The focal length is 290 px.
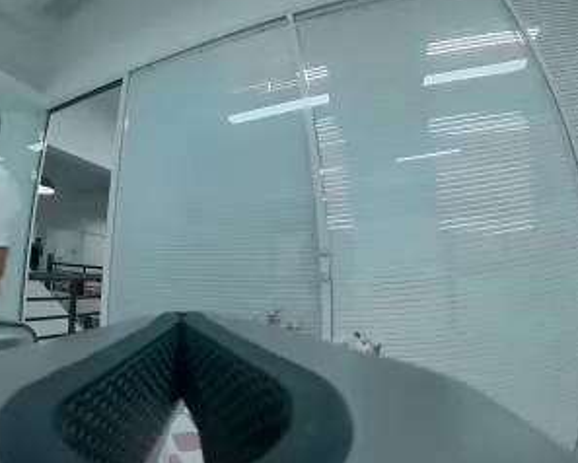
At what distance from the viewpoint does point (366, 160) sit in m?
1.238

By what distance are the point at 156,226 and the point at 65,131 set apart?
1651mm

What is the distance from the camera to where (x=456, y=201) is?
1.157 metres

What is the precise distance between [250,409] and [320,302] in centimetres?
117.5

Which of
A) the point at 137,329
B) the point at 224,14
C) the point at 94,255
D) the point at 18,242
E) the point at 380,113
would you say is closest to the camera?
the point at 137,329

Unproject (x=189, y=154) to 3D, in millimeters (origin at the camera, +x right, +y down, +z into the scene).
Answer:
(-493, -385, 1400)

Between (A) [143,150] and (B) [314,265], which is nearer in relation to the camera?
(B) [314,265]

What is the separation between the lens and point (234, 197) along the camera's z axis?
133.3 cm

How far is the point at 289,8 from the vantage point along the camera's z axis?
133.2cm

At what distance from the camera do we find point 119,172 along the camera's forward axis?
58.26 inches

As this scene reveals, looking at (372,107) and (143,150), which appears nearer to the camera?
(372,107)

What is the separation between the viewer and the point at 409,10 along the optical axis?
1240 mm

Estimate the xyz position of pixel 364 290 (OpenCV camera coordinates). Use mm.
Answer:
(290, 226, 1191)

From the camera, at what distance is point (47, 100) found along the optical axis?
66.89 inches

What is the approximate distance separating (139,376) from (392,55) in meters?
1.532

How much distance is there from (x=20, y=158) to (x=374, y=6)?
102.91 inches

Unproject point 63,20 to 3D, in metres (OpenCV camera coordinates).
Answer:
(-2.128, -2.073, 1.815)

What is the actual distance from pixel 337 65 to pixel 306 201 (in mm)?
667

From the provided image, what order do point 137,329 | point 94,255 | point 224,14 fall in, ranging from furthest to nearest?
1. point 94,255
2. point 224,14
3. point 137,329

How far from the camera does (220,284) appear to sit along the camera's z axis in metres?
1.303

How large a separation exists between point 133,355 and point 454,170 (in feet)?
4.342

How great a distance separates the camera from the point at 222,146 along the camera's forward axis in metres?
1.367

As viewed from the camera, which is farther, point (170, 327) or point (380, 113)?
point (380, 113)
